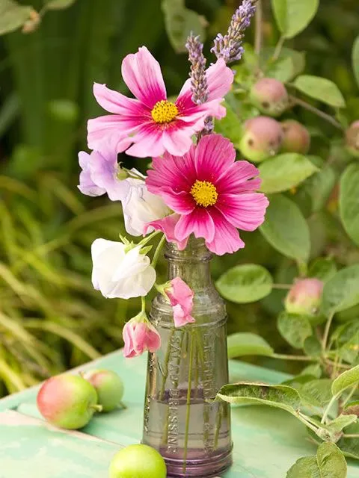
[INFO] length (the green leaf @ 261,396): 5.1 centimetres
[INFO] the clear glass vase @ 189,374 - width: 5.0 centimetres
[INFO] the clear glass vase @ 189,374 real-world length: 15.2 centimetres
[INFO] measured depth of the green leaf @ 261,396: 78.1 centimetres
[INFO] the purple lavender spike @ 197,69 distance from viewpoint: 73.2 centimetres
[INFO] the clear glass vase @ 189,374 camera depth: 79.5 centimetres
